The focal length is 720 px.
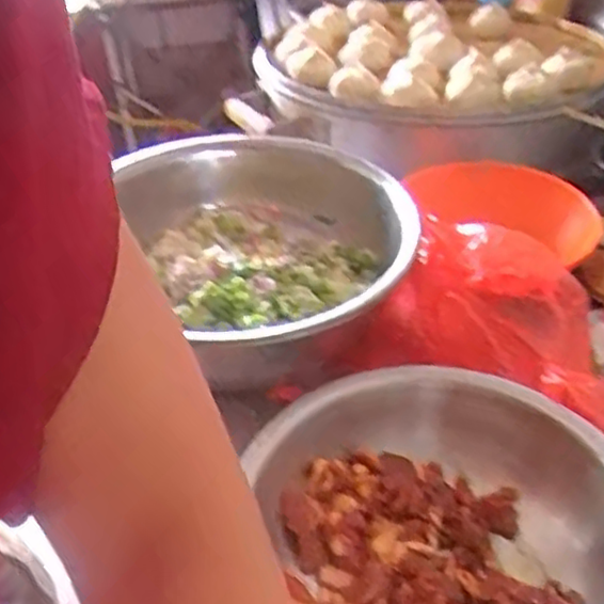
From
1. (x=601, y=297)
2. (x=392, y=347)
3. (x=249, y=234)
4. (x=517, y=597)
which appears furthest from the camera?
(x=249, y=234)

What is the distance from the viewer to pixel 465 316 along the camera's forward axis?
2.182 feet

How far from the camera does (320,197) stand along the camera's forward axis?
0.853 metres

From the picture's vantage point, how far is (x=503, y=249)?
665mm

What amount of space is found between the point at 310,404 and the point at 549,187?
0.402 metres

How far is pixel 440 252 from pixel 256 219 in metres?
0.252

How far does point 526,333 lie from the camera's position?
0.649 meters

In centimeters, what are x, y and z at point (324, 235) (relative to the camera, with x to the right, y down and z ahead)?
(2.7, -7.7, 83.7)

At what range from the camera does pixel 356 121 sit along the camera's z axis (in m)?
0.965

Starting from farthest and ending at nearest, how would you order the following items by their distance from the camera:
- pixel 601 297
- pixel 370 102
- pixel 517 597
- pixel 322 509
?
pixel 370 102 → pixel 601 297 → pixel 322 509 → pixel 517 597

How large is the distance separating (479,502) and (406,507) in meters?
0.061

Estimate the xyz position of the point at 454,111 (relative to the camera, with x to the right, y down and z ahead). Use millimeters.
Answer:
(202, -252, 952)

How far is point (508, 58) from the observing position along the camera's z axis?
3.345ft

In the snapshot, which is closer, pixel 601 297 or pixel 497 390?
pixel 497 390

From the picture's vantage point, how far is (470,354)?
2.129ft

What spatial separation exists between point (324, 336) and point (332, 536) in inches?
8.36

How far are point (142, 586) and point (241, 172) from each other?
665mm

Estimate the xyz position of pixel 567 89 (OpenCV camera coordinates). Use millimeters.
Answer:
(379, -304, 1024)

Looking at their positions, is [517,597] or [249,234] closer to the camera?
[517,597]

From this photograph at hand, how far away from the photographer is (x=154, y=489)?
26.1 cm

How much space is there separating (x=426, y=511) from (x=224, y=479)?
13.07 inches

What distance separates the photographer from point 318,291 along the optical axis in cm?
74.4
